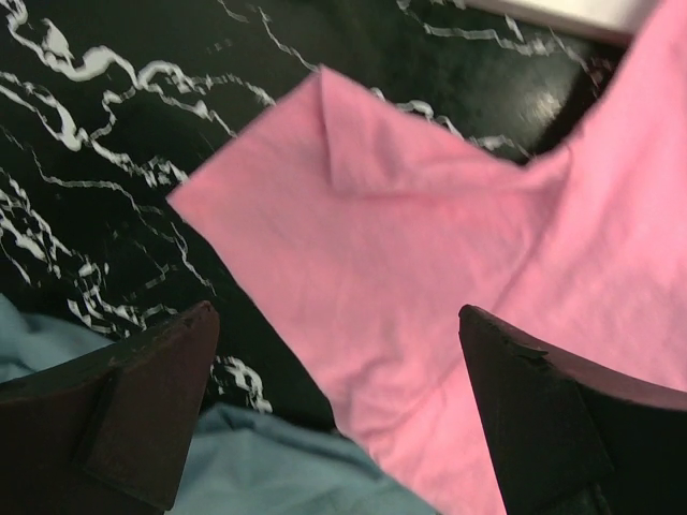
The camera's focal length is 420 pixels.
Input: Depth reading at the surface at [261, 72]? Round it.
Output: 21 centimeters
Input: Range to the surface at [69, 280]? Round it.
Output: 28 centimeters
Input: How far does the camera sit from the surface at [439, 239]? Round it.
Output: 21 centimeters
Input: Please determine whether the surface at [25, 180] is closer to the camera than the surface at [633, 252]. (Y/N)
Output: N
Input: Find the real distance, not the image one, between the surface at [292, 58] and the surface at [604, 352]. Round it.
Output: 21 centimeters
